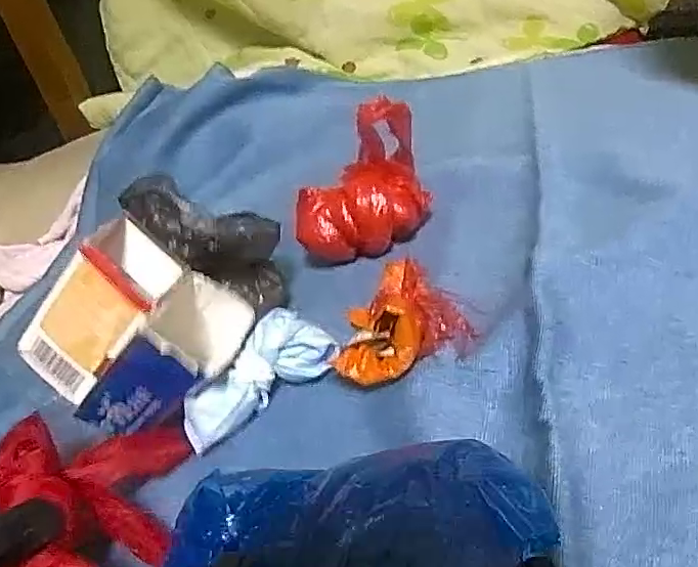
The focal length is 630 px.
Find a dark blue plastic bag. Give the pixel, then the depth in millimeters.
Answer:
(367,517), 109 millimeters

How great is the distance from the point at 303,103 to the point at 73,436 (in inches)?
18.21

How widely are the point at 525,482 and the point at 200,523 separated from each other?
2.85 inches

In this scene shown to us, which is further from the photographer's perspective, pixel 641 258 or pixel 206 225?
pixel 206 225

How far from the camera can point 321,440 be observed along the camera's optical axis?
26.1 cm

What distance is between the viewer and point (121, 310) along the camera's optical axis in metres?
0.279

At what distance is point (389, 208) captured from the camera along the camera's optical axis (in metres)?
0.362

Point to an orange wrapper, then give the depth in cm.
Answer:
(389,334), 26.7 cm

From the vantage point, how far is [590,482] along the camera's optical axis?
19.0cm

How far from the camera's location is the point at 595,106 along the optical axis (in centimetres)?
47.2

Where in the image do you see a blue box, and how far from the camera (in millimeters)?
[137, 389], 283 millimeters

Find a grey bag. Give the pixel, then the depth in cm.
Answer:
[204,236], 31.4 cm

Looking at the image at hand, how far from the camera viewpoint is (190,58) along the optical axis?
1.025 metres

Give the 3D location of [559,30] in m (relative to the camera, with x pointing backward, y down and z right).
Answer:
(-0.749, -0.342, 0.266)

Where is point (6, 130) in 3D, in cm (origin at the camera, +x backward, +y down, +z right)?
(-103.5, -31.2, -63.4)

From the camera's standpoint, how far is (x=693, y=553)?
0.517ft

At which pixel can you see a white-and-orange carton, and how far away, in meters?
(101,314), 0.281 meters

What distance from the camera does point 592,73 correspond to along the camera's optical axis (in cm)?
57.0

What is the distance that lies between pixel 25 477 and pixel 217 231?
152 millimetres

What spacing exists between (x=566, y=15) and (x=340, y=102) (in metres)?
0.334

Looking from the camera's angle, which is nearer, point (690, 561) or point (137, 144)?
point (690, 561)

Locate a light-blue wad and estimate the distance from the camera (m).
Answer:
[256, 376], 0.283 m

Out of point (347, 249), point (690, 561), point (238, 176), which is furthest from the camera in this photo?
point (238, 176)
